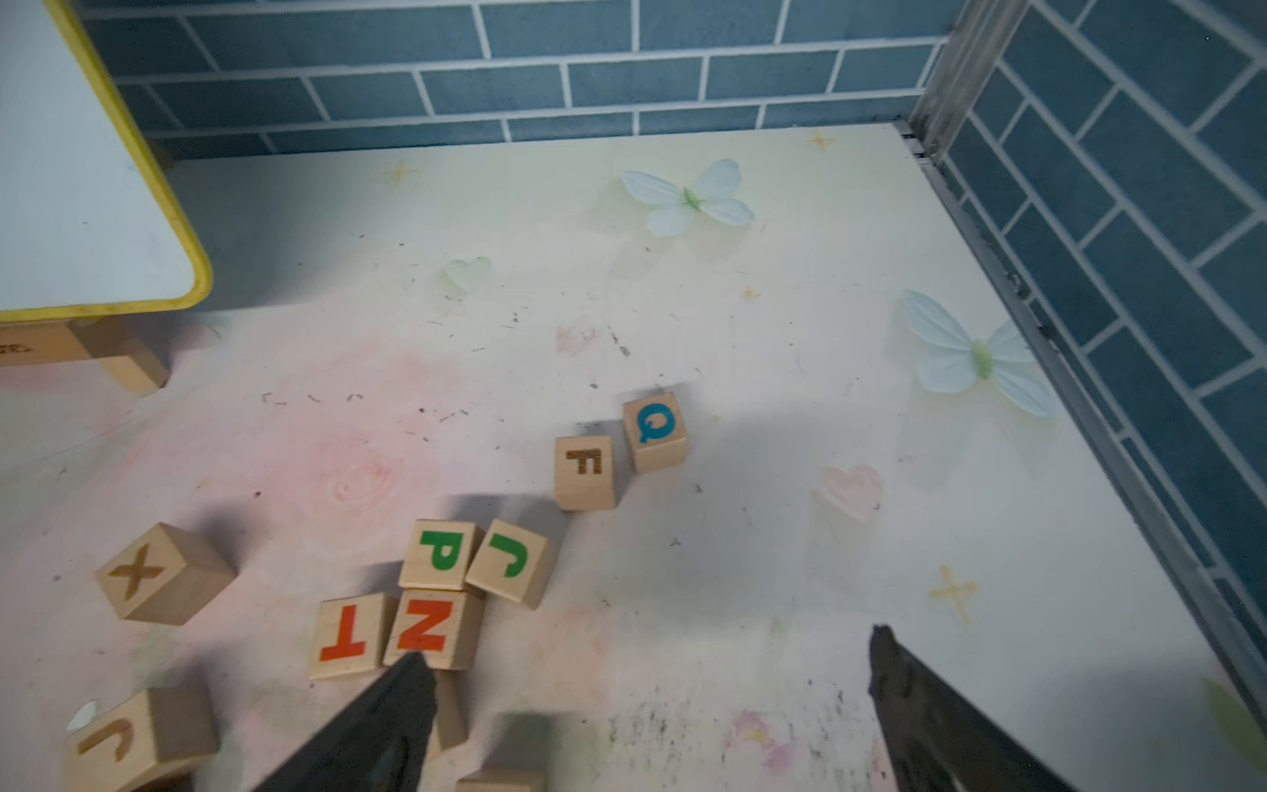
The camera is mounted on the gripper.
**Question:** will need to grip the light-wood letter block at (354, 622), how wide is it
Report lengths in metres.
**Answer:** Approximately 0.031 m.

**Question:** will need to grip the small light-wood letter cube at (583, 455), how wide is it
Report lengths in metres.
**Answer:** Approximately 0.030 m.

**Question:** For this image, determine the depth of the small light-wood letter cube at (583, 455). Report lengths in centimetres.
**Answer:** I'd estimate 23.3 cm.

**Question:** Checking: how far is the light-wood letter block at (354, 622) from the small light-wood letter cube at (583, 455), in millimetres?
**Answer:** It's about 122 mm.

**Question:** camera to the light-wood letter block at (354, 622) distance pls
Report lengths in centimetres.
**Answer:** Close to 19.5 cm.

